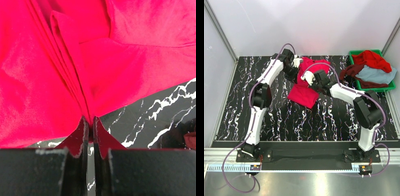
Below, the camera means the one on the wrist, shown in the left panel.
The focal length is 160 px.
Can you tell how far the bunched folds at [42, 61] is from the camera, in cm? approximately 16.5 centimetres
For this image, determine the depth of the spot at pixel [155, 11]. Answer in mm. approximately 225 millimetres
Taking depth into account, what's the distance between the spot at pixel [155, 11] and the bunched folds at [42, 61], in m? approximately 0.173 metres
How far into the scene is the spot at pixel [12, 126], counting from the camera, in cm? approximately 15.5 centimetres
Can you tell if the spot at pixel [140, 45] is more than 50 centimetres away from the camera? no
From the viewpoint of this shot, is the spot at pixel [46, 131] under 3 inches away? no
